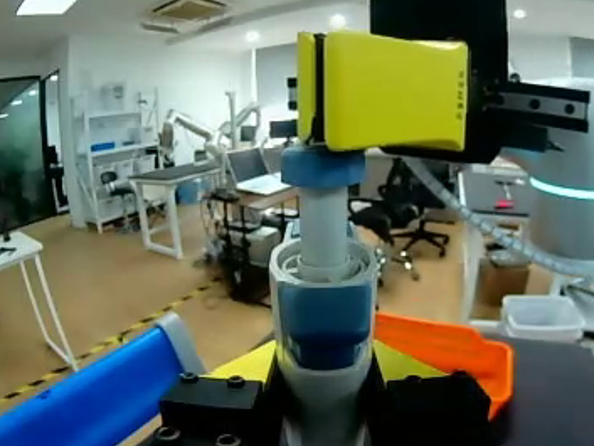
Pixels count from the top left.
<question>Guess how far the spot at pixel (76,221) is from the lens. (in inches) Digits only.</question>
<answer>170.7</answer>
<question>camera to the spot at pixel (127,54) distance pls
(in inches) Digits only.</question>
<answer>169.8</answer>
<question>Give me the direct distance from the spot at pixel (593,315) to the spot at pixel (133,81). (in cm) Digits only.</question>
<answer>570.5</answer>
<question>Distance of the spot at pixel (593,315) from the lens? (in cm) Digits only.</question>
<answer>155.6</answer>
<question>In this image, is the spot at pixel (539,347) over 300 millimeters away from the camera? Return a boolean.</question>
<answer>true</answer>
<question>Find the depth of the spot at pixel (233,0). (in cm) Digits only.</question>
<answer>349.6</answer>
